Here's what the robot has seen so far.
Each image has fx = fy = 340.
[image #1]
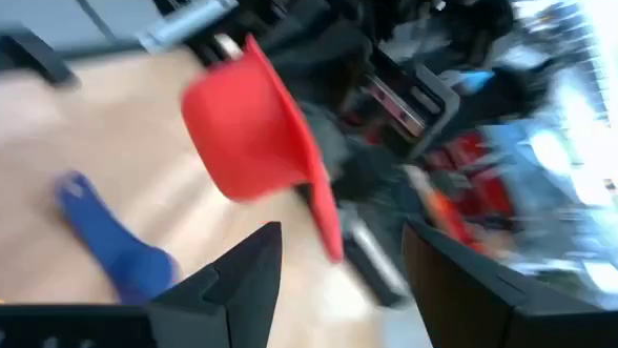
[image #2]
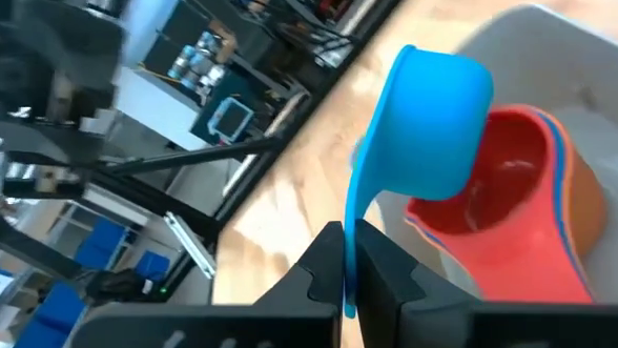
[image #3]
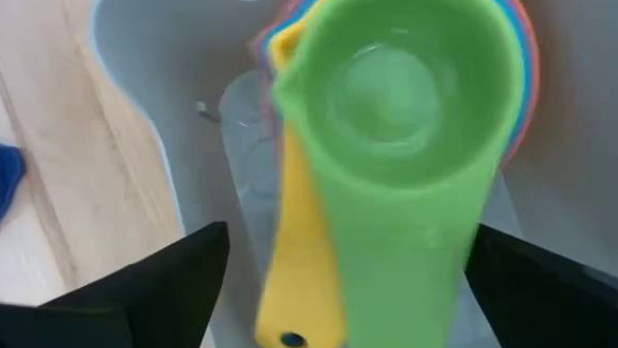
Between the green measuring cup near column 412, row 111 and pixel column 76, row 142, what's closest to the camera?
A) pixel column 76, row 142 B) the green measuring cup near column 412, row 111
B
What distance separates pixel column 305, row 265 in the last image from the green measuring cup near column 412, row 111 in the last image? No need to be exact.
5 cm
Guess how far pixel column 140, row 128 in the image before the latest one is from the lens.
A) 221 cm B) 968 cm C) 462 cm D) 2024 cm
C
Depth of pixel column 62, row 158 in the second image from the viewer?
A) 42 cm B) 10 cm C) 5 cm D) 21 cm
D
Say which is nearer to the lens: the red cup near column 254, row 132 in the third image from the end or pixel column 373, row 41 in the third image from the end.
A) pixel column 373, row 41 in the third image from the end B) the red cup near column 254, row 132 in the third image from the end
B
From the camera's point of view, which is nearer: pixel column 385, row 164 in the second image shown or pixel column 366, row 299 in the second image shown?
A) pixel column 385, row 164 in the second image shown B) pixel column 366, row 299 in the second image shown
B
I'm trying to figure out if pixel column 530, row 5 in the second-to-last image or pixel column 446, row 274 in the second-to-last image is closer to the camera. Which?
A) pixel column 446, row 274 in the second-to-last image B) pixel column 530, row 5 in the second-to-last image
B
